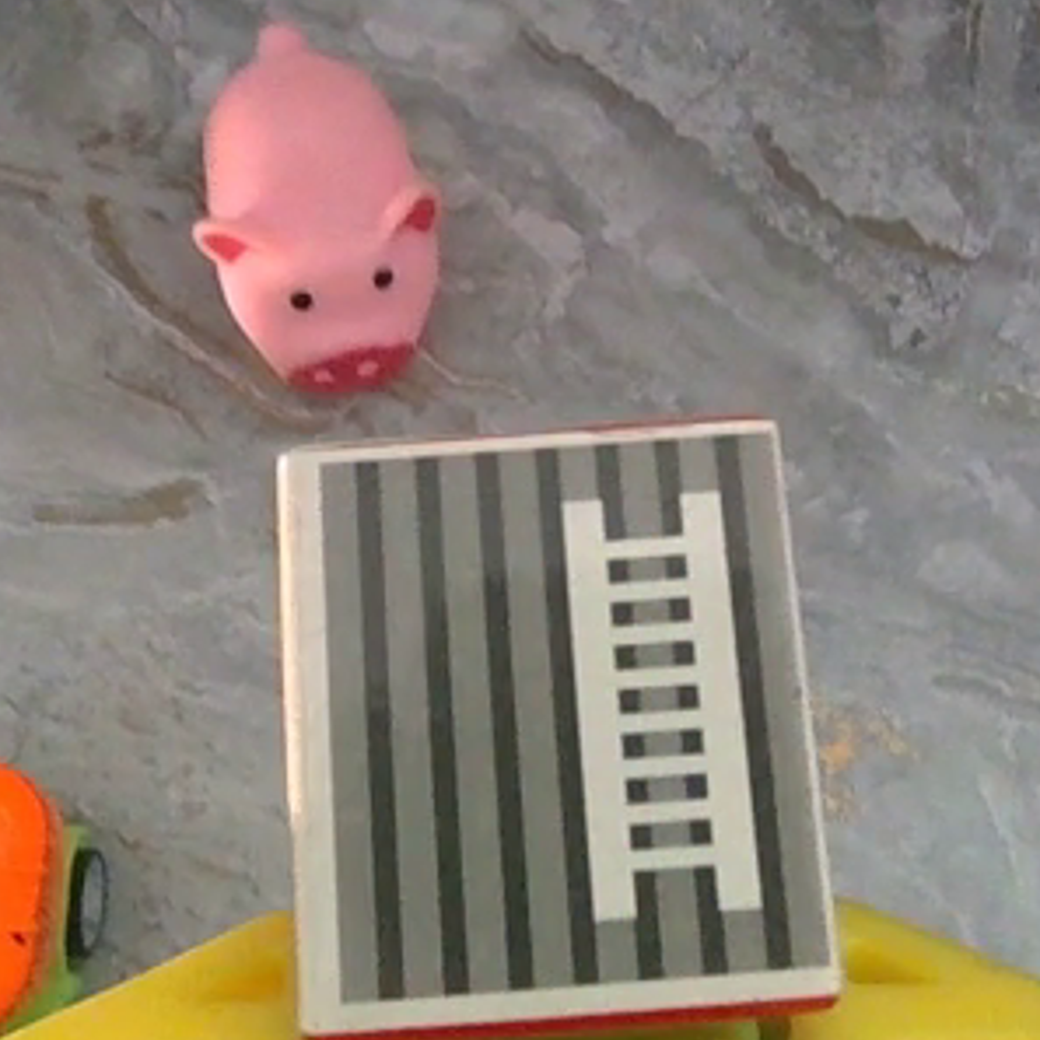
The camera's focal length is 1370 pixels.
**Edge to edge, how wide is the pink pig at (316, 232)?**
3.0 cm

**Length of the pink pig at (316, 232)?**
4.7 cm

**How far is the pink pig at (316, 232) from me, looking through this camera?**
17.9 cm

